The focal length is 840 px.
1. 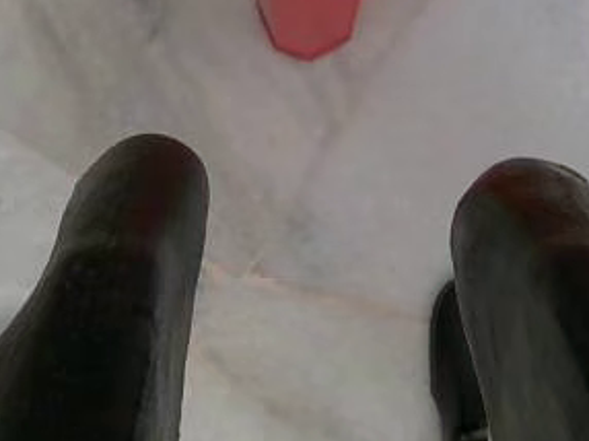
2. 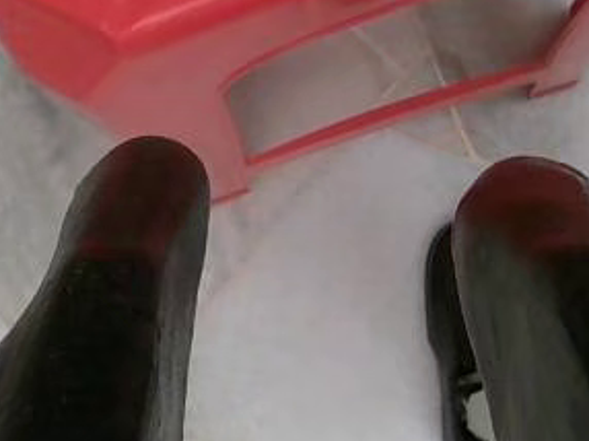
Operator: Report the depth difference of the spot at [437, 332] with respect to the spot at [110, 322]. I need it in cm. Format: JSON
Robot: {"value_cm": 57.8}
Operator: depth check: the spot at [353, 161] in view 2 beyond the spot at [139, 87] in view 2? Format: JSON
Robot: {"value": true}
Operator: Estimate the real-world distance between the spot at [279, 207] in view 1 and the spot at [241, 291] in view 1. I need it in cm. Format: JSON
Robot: {"value_cm": 7.3}
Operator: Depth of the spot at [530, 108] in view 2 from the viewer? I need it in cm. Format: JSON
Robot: {"value_cm": 63.7}
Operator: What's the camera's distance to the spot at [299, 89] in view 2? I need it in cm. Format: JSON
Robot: {"value_cm": 64.3}
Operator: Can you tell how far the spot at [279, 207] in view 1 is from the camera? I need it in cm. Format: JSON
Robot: {"value_cm": 65.7}
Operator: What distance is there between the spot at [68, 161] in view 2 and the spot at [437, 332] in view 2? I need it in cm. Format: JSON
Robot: {"value_cm": 31.9}
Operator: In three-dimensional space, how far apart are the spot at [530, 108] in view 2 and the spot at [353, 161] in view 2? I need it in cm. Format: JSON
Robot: {"value_cm": 14.1}
